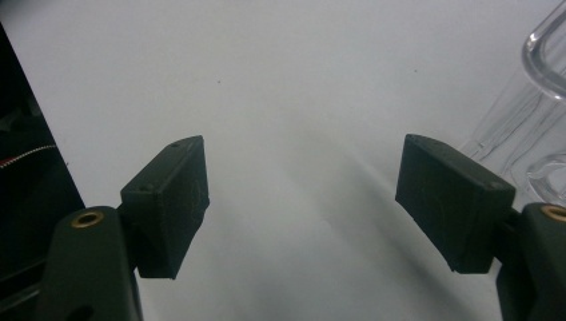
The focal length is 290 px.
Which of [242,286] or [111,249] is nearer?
[111,249]

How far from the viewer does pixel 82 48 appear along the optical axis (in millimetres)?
238

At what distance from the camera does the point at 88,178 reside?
0.187 m

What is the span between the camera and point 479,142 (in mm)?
125

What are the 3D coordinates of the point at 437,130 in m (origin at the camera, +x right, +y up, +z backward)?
(0.071, 0.014, -0.133)

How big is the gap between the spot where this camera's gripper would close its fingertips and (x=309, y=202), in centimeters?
3.0

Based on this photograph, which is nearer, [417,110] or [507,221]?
[507,221]

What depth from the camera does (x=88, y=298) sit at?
0.161 feet

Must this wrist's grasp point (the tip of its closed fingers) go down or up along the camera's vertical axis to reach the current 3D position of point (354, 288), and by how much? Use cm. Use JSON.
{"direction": "down", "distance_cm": 4.7}

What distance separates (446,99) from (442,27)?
0.141 feet

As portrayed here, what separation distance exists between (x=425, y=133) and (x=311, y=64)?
0.072 meters

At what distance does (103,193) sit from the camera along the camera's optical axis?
179mm

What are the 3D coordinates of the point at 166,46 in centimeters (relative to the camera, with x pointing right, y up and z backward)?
(-8.4, 8.2, -20.8)

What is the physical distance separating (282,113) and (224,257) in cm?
8.1

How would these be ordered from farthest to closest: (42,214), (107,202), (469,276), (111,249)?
(42,214) → (107,202) → (469,276) → (111,249)

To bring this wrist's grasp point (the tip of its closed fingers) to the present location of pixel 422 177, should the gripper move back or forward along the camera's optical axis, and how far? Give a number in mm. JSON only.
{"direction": "back", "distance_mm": 24}

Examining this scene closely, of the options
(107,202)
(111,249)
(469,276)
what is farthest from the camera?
(107,202)

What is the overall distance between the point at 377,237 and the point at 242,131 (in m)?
0.089

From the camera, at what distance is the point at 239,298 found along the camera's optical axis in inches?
5.25

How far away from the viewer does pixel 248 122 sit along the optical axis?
165 mm

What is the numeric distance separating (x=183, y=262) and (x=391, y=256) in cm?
10.0

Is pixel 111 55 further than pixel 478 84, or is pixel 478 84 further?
pixel 111 55

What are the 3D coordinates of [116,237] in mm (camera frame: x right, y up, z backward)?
(-36, -17, -63)

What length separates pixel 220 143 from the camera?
0.543 feet

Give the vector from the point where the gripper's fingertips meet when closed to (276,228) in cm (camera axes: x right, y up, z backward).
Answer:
(-1.1, -2.6, -2.7)

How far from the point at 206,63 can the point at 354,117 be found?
0.345 feet

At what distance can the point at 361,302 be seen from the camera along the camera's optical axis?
0.118 m
